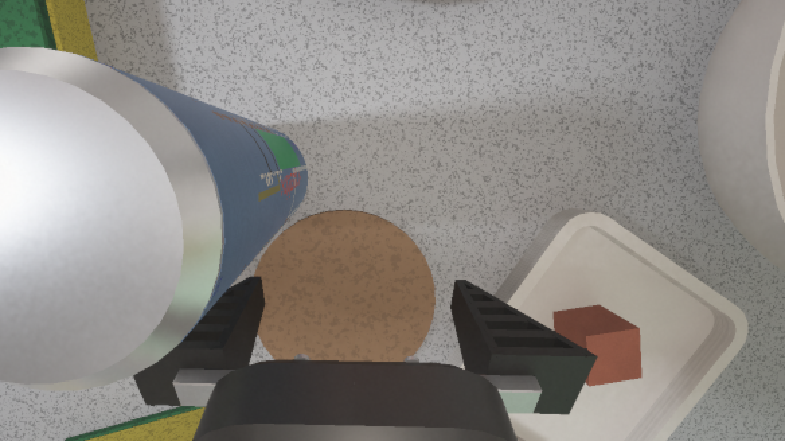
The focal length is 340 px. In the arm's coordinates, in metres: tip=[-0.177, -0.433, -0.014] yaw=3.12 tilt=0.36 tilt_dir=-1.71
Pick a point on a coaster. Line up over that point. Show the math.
Coaster: pixel (344, 291)
Spot straight below the gripper: (355, 272)
Offset right in the picture ≈ -0.006 m
Offset up in the picture ≈ -0.011 m
Picture right, in the arm's axes = (cos(yaw), sin(yaw)) = (cos(3.12), sin(3.12)) = (-1.000, 0.022)
Picture up, in the arm's axes = (-sin(yaw), cos(yaw)) = (-0.022, -1.000)
Move = offset right · picture right + offset up · picture up = -0.006 · (-1.000, 0.022) + (-0.011) · (-0.022, -1.000) = (0.006, 0.011) m
Goal = tip + move = (-0.177, -0.433) + (0.006, 0.011) = (-0.171, -0.422) m
Distance to move = √(0.006² + 0.011²) = 0.013 m
Lined up before moving (within 0.02 m)? 0.013 < 0.02, so yes
